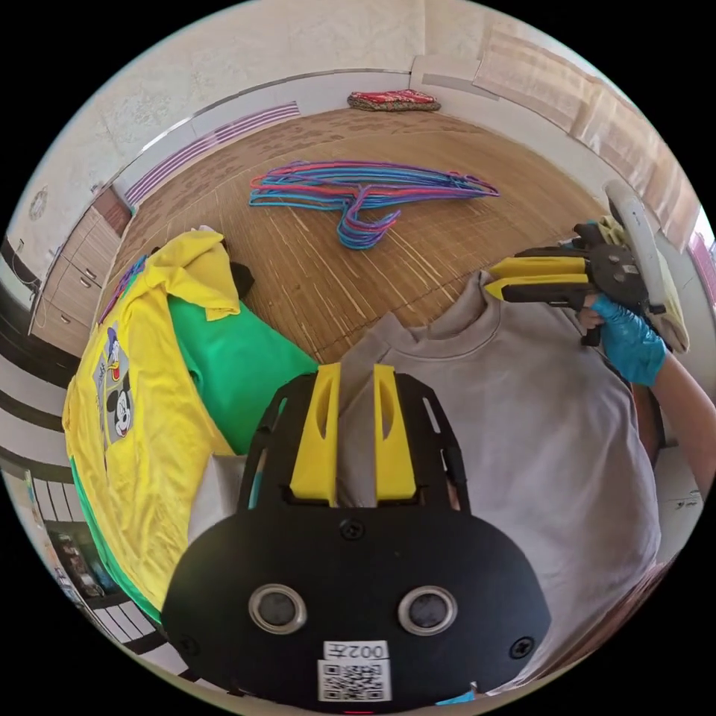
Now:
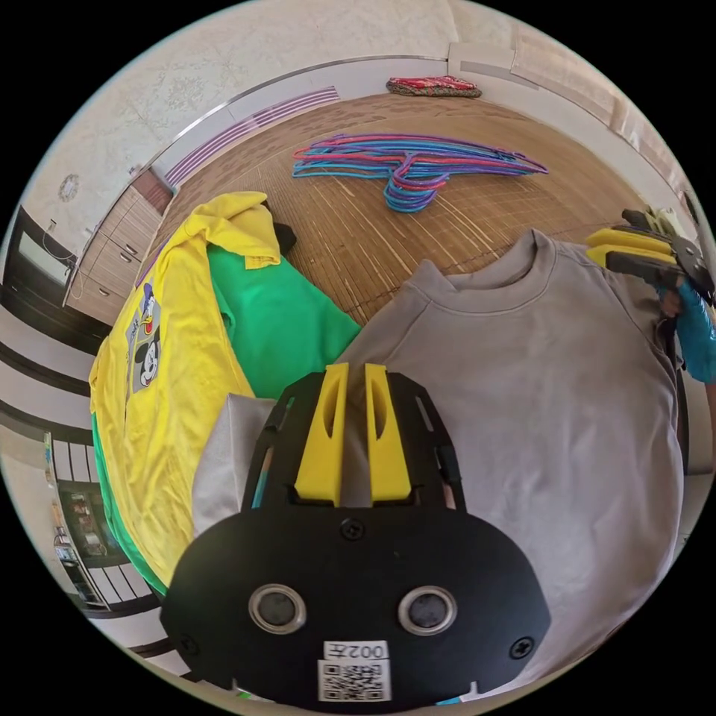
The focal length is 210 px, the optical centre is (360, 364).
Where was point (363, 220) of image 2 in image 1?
[317, 259]
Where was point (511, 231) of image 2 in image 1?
[459, 263]
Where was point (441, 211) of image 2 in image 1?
[392, 246]
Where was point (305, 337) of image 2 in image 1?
[270, 388]
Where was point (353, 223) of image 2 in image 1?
[307, 262]
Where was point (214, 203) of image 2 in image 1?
[171, 248]
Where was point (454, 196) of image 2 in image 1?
[405, 228]
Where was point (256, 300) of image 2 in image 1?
[220, 353]
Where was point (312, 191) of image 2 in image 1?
[268, 224]
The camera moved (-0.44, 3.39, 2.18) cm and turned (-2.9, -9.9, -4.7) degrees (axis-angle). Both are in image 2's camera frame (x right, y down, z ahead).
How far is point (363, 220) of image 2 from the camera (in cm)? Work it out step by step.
Match in image 1: (317, 259)
Lens distortion: too large to triangulate
Depth by eye ~ 26.3 cm
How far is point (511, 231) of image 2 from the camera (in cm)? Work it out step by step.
Match in image 1: (459, 263)
Lens distortion: too large to triangulate
Depth by eye ~ 21.5 cm
